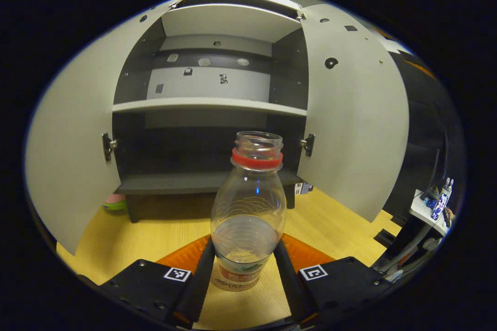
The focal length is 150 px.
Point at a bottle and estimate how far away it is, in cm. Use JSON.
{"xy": [247, 217], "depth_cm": 8.8}
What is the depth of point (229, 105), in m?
0.27
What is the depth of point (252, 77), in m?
0.49
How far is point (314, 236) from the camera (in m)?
0.32
